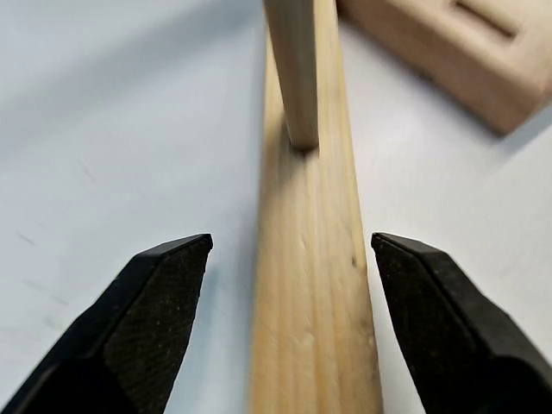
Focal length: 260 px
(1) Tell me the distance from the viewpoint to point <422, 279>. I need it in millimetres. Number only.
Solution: 67
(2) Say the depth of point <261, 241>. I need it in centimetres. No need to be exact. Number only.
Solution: 10
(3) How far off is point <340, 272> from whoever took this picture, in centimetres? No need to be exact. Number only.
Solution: 9
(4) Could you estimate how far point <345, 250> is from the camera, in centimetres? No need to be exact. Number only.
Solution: 9
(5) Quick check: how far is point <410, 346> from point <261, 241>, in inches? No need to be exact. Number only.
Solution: 2
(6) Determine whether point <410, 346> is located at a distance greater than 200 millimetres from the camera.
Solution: No
